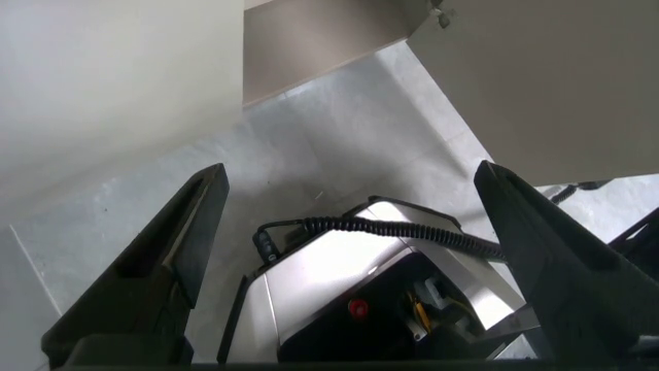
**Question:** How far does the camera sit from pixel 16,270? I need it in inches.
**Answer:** Roughly 21.2 inches from the viewpoint.

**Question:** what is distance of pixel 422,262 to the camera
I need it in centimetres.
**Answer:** 51.6 centimetres.

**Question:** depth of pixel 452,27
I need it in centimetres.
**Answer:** Estimated at 59.2 centimetres.

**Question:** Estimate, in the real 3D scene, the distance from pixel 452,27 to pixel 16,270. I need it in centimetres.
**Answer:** Around 83.9 centimetres.

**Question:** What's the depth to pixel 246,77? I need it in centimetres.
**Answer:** The camera is 58.9 centimetres from pixel 246,77.

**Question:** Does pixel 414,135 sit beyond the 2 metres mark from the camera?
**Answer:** No

